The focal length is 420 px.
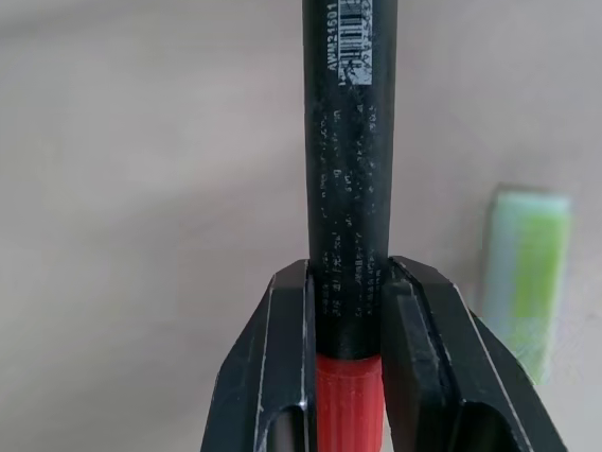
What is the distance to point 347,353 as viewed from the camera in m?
0.09

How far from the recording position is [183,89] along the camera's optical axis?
4.71 inches

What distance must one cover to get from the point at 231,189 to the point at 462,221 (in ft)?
0.25

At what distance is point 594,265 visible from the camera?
0.493 feet

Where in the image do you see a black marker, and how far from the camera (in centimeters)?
(350,138), 7.6 centimeters

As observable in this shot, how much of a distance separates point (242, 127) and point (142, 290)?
5.5 cm

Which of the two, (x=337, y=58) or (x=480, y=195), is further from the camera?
(x=480, y=195)

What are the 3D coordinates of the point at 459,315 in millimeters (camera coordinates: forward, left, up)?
(70, -27, -15)

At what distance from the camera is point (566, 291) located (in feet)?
0.49

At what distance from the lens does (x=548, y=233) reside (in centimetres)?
14.6

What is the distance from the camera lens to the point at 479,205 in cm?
14.0

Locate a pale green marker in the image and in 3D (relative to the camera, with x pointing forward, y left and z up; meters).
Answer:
[527,265], at (0.146, -0.080, -0.014)

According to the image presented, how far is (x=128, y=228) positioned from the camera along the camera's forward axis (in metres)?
0.12

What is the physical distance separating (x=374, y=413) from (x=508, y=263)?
82mm

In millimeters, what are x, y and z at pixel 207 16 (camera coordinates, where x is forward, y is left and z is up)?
(117, 26, 58)

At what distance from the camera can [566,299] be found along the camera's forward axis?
14.9 cm

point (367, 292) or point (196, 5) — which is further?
point (196, 5)

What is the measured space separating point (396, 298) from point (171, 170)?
7.6cm
